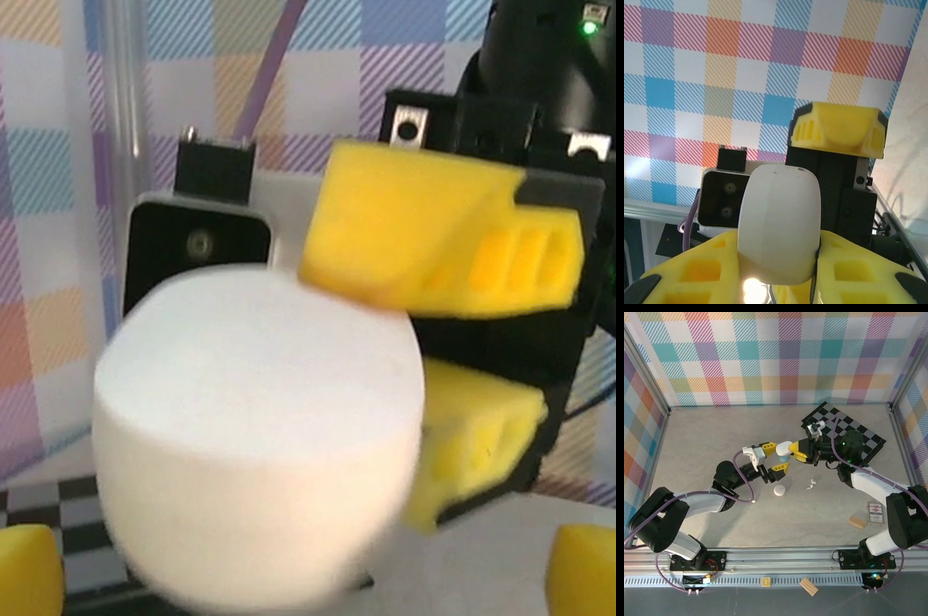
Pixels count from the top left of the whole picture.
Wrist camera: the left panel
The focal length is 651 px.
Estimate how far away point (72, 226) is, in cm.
75.2
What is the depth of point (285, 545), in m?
0.07
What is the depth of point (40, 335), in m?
0.72
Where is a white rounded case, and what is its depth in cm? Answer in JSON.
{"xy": [258, 433], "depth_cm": 6.8}
